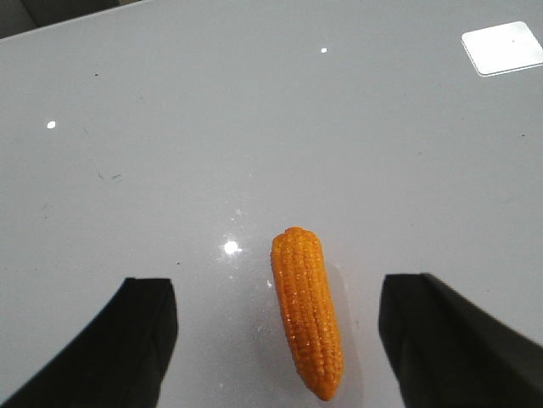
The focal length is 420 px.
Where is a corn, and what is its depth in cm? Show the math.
Position in the image: (307, 310)
Edge pixels: (282, 319), (335, 308)
Size in the image = √((335 - 282)² + (319 - 308)²) = 54 px
Real size ≈ 4.2 cm
Distance = focal length × real size / size in the image = 420 × 4.2 / 54 = 32.7 cm
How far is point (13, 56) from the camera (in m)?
0.73
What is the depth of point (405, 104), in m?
0.47
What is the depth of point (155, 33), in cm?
67.3
